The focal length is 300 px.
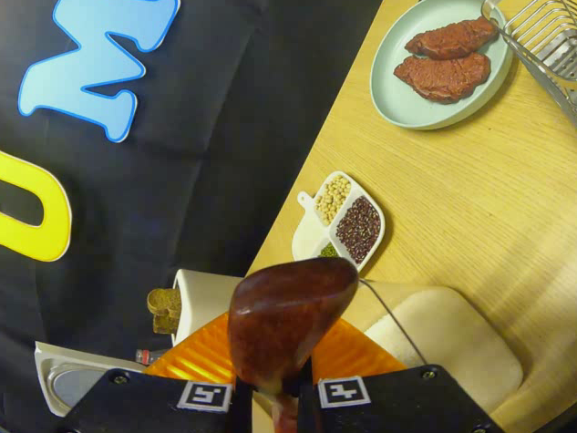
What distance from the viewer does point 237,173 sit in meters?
0.57

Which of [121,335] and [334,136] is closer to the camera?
[334,136]

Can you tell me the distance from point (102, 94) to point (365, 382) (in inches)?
24.02

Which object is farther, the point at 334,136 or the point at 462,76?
the point at 334,136

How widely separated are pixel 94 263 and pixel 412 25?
2.685 ft

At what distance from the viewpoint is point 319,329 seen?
71 millimetres

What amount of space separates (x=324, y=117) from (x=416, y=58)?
299 mm

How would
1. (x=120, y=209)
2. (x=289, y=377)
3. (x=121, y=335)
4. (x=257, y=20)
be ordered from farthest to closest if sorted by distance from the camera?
(x=121, y=335)
(x=120, y=209)
(x=257, y=20)
(x=289, y=377)

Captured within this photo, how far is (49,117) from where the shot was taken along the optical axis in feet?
1.36

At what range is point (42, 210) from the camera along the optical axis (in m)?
0.49

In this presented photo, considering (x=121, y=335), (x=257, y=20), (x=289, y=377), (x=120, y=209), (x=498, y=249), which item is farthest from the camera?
(x=121, y=335)

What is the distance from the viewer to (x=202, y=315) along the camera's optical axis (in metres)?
0.36

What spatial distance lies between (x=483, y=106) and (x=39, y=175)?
76.0cm

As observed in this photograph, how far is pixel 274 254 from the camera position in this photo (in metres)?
0.54

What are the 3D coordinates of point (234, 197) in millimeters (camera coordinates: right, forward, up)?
(-111, 598, 44)

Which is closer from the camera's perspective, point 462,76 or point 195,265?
point 462,76

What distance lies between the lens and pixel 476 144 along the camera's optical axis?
21.6cm

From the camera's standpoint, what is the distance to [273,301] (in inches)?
2.63

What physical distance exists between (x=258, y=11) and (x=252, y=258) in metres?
0.61

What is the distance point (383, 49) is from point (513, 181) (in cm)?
26.0

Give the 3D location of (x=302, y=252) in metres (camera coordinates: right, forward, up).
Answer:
(0.020, 0.423, -0.059)

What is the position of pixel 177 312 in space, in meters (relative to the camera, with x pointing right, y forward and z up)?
(-0.163, 0.397, -0.168)

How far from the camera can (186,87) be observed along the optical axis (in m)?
0.47
